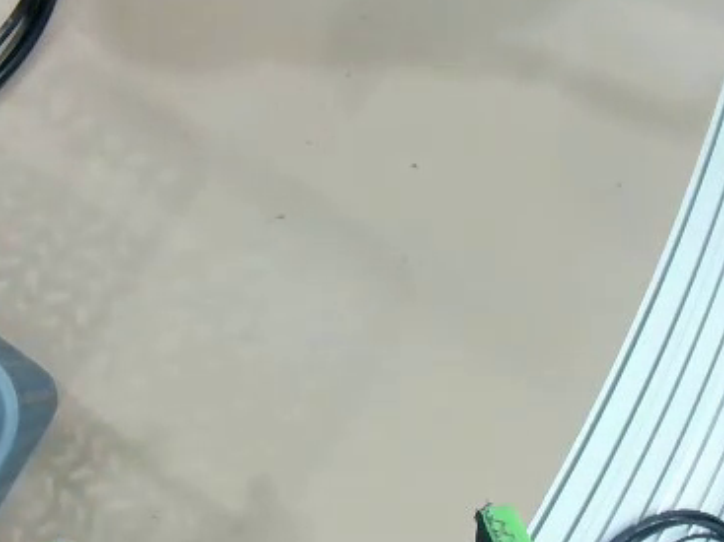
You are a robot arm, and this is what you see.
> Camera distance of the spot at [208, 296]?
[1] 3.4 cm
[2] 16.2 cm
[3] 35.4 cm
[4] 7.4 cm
[3]
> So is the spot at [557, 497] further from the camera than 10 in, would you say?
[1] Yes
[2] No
[1]
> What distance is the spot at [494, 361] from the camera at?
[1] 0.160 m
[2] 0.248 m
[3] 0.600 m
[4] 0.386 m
[4]
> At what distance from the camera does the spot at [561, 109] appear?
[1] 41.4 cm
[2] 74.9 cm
[1]
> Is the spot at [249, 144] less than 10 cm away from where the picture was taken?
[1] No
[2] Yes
[1]
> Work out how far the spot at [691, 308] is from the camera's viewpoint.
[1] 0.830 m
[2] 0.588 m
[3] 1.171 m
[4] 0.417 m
[2]
